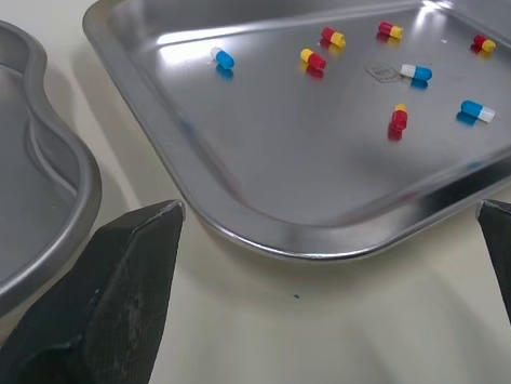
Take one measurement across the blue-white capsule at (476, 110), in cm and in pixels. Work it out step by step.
Physical size ≈ 1.8 cm
Edges: (461, 104), (493, 117)
Apparent size = sqrt((493 - 461)^2 + (117 - 104)^2) = 35 px
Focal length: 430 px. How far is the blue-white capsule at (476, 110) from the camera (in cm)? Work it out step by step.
Distance from the camera = focal length * physical size / apparent size = 430 * 1.8 / 35 = 22.1 cm
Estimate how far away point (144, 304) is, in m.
0.076
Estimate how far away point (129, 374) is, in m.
0.069
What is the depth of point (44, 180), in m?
0.145
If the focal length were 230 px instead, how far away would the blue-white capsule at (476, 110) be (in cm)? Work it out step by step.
Distance from the camera = focal length * physical size / apparent size = 230 * 1.8 / 35 = 11.8 cm
